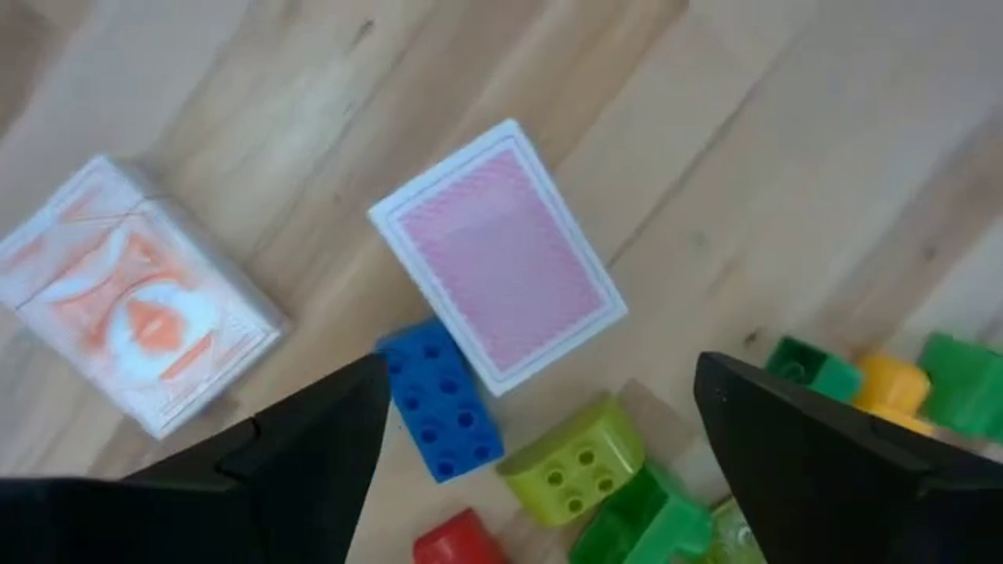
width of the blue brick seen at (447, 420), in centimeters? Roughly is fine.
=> Best guess: 3 centimeters.
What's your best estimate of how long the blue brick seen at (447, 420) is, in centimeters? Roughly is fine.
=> About 6 centimeters, I think.
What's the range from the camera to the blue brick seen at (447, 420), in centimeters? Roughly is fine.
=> 21 centimeters.
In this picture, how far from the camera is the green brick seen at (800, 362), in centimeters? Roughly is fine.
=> 22 centimeters or so.
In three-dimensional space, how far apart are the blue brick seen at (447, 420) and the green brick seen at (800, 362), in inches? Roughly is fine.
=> It's about 6 inches.
